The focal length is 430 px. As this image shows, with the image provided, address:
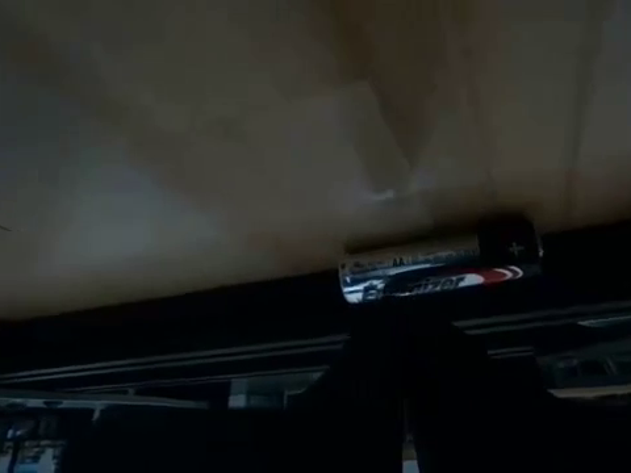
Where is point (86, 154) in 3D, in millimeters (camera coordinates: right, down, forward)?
(-41, -15, 80)

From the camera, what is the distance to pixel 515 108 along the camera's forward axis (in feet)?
0.225

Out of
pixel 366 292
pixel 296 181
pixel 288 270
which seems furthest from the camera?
pixel 288 270

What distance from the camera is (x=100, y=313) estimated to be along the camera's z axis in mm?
164

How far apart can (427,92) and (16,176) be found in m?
0.079

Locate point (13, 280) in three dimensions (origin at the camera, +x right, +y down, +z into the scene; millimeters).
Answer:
(-91, 13, 137)

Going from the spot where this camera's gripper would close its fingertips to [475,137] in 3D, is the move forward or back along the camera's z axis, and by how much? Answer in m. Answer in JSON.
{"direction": "back", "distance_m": 0.032}

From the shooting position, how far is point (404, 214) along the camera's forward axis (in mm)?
102

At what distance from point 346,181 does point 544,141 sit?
3.9 centimetres

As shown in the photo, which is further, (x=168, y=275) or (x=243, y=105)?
(x=168, y=275)

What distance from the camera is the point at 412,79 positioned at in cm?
6.3

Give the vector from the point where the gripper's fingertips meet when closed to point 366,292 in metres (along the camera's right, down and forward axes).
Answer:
(-0.008, -0.005, 0.003)

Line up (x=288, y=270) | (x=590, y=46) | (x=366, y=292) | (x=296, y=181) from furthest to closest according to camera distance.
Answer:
(x=288, y=270), (x=366, y=292), (x=296, y=181), (x=590, y=46)

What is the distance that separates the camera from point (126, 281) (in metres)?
0.140

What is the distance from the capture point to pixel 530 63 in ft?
0.197

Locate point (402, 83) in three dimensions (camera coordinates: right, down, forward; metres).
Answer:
(0.013, -0.023, 0.064)

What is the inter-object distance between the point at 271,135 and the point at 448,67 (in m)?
0.032

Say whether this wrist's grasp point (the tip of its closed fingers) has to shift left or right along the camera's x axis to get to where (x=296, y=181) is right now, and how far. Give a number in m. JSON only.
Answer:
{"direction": "left", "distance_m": 0.025}

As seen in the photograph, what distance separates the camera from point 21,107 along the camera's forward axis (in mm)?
70

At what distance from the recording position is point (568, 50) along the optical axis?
2.28 inches

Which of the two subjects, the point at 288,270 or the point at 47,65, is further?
the point at 288,270

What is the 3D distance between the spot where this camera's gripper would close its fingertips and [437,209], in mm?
28

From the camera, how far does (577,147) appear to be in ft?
0.256

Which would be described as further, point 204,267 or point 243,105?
point 204,267

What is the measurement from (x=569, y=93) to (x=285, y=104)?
46mm

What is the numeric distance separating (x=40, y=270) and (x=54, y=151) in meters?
0.065
